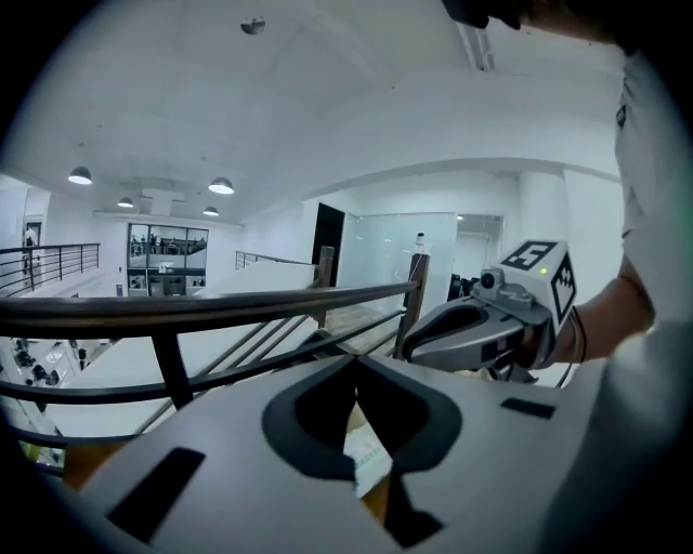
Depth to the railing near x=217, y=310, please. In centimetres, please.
Approximately 31.1 centimetres
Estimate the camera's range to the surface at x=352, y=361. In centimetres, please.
Approximately 10.1 centimetres
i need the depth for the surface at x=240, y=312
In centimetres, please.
Approximately 35.6 centimetres
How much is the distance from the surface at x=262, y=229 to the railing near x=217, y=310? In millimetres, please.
Approximately 4951 millimetres
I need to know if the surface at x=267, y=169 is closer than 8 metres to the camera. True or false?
True
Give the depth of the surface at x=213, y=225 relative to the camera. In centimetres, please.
Approximately 525.1 centimetres
